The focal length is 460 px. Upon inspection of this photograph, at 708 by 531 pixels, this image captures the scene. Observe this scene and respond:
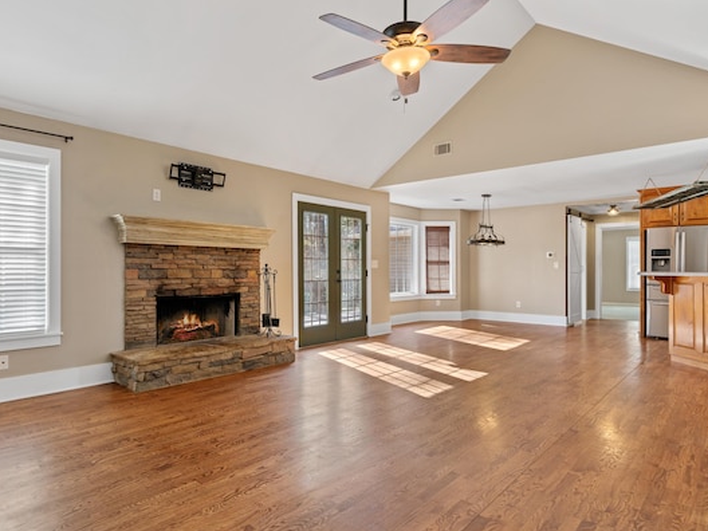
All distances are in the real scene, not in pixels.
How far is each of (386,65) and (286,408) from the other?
2.74 m

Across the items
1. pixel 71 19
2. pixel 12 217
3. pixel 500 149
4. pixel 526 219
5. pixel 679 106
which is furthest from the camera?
pixel 526 219

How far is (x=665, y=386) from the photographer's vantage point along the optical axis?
460cm

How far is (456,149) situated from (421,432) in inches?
175

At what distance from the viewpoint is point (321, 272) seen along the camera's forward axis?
22.6ft

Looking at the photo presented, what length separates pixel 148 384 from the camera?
427 cm

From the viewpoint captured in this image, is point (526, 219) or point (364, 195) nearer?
point (364, 195)

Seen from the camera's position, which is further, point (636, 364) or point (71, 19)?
point (636, 364)

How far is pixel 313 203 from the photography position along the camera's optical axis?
676cm

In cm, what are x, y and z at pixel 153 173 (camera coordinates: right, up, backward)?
(-221, 101, -490)

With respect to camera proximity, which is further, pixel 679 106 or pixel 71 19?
pixel 679 106

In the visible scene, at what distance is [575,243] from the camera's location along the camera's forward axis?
968 cm

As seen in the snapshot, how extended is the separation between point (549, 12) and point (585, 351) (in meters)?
4.32

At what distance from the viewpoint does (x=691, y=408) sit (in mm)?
3911

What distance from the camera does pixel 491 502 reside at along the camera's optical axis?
2.33 meters

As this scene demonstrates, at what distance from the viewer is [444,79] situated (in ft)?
19.0

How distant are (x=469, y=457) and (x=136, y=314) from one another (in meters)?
3.62

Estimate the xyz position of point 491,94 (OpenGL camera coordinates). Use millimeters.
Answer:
(1826, 2289, -6199)

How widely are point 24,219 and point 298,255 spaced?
3340mm

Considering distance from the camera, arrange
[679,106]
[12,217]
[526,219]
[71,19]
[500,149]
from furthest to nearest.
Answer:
[526,219] > [500,149] > [679,106] > [12,217] > [71,19]

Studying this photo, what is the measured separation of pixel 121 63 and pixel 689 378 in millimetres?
6303

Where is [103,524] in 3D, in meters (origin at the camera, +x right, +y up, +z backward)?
(-1.15, -1.19, -2.05)

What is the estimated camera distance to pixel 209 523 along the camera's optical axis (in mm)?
2081
